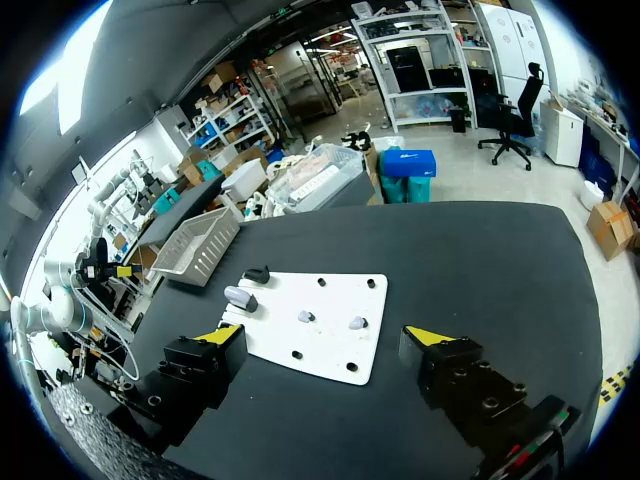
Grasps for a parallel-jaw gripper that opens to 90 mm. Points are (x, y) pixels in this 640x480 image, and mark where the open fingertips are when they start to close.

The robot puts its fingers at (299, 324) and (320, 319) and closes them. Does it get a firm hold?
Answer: Yes

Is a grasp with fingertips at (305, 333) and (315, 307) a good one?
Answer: Yes

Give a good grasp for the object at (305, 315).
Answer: [[299, 322], [320, 318]]

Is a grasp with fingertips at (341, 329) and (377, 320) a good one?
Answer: Yes

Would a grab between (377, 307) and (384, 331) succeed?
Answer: No

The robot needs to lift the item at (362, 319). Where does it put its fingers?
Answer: [[357, 314], [360, 338]]

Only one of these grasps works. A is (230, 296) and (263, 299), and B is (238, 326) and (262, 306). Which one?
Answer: A

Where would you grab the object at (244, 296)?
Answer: [[238, 312], [249, 290]]

